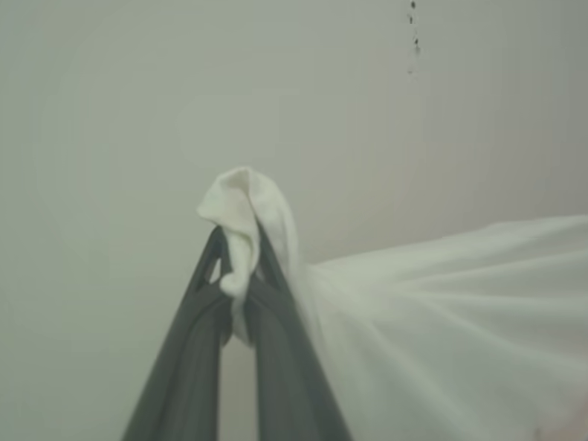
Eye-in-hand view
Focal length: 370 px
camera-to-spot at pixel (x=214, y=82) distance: 0.405 m
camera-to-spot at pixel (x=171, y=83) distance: 0.391 m
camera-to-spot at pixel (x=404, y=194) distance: 0.480 m
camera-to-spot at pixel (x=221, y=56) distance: 0.406 m
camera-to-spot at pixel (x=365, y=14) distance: 0.462 m
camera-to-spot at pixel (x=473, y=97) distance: 0.482 m
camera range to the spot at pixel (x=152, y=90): 0.386 m
